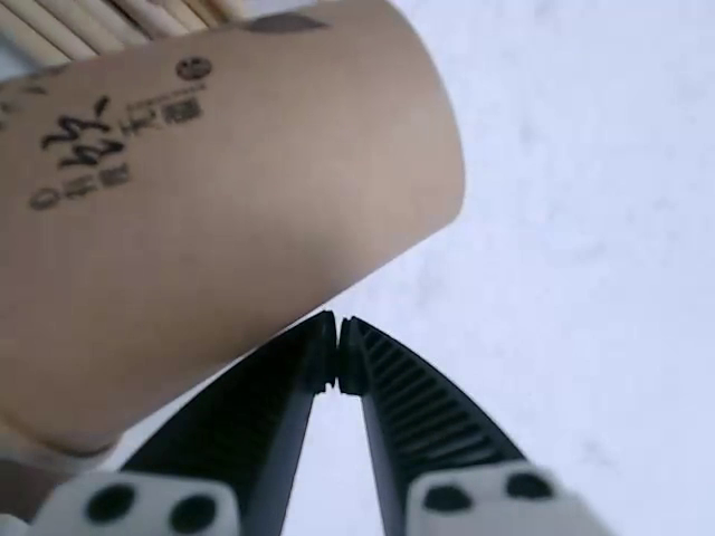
In camera coordinates, the spot at (572,159) has a depth of 17.3 centimeters.
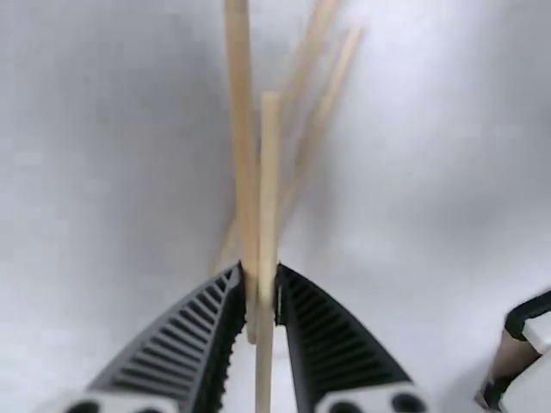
In camera coordinates, the spot at (19,17) has a depth of 11.9 centimeters.
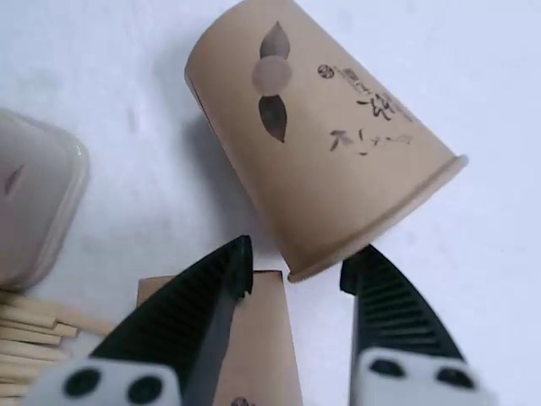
In camera coordinates, the spot at (193,236) has a depth of 17.3 centimeters.
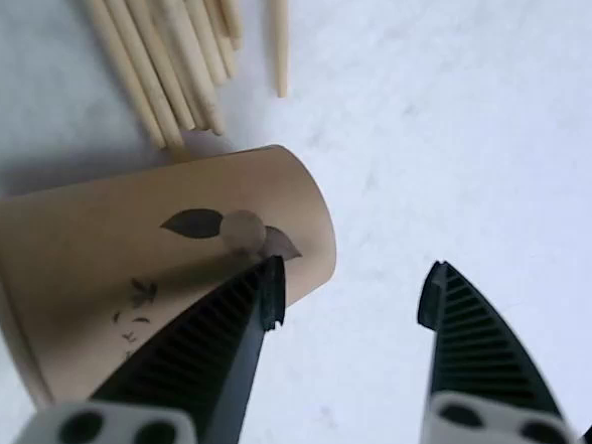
In camera coordinates, the spot at (347,244) has a depth of 22.2 centimeters.
